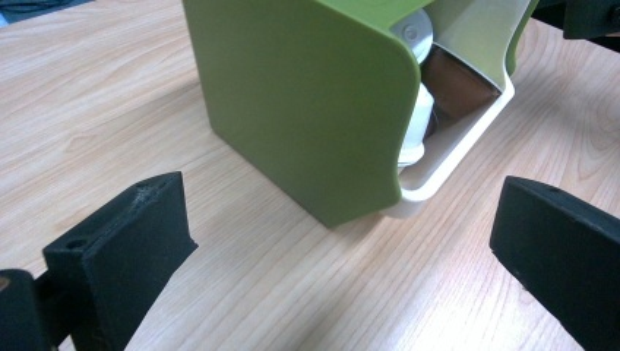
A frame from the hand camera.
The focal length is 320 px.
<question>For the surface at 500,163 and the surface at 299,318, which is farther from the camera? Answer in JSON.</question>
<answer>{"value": "surface at 500,163"}</answer>
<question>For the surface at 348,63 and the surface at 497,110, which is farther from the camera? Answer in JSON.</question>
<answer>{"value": "surface at 497,110"}</answer>
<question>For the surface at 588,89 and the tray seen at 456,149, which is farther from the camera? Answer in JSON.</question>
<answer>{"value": "surface at 588,89"}</answer>
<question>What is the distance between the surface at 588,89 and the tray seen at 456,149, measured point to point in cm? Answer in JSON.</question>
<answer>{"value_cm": 26.2}</answer>
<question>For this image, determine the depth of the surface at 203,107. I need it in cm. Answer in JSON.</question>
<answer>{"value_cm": 25.8}</answer>
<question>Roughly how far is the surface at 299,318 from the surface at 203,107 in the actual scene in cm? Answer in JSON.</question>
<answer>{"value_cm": 17.8}</answer>
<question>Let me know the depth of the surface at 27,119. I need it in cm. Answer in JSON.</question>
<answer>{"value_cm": 23.6}</answer>
